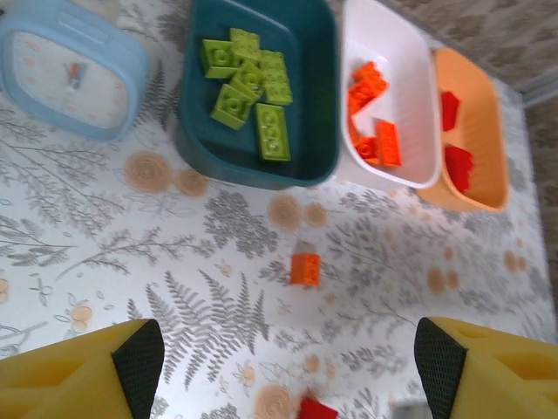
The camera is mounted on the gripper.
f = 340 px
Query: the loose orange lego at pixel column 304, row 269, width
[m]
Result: 0.031 m
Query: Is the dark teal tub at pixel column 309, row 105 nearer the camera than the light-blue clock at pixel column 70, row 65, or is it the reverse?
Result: The light-blue clock
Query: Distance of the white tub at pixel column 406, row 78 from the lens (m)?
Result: 0.497 m
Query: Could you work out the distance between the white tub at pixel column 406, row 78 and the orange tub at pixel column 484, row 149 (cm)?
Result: 18.4 cm
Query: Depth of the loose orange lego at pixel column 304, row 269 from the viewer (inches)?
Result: 13.5 in
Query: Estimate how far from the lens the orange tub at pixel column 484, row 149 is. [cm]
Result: 55.3 cm
